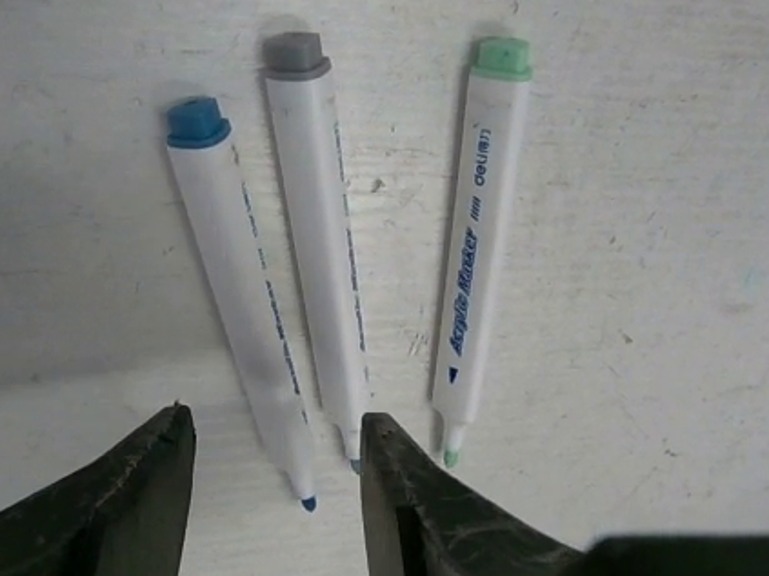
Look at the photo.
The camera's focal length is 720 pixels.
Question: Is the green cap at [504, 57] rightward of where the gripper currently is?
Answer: Yes.

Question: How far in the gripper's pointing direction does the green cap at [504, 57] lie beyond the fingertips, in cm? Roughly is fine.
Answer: Approximately 5 centimetres.

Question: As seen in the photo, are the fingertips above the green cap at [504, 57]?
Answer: No.

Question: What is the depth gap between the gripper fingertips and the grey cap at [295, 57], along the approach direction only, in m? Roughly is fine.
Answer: Approximately 0.05 metres.

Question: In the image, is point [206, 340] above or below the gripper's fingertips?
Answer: Above.

